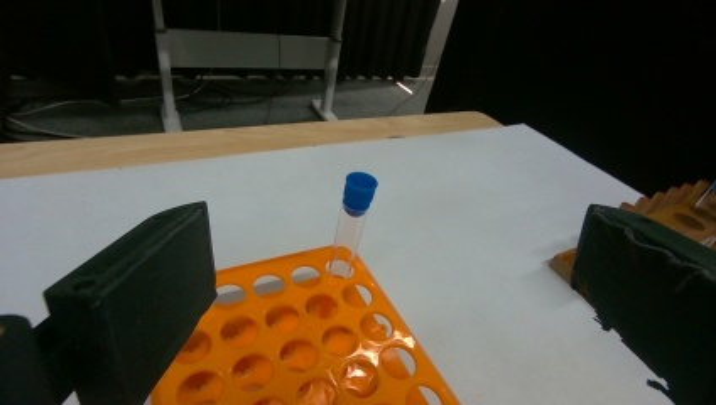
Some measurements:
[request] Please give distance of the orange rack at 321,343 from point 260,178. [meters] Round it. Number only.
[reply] 0.22
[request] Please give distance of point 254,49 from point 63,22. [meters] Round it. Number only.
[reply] 0.67
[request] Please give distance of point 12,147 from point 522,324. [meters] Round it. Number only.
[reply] 0.50
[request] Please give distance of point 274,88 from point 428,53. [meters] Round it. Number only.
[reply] 1.24
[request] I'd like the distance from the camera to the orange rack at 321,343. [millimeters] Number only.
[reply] 185
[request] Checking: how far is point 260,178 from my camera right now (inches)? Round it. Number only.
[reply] 15
